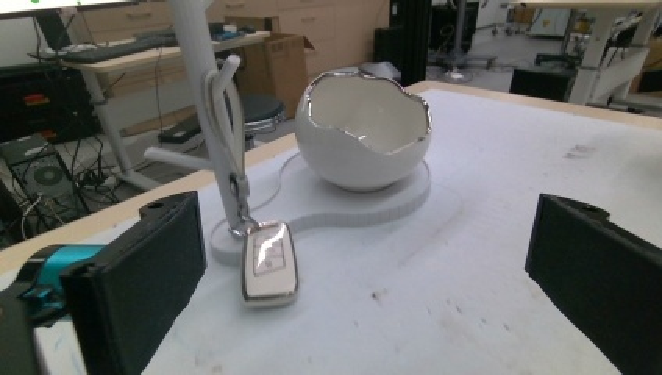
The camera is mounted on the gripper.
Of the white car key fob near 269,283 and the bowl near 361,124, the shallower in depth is the white car key fob.
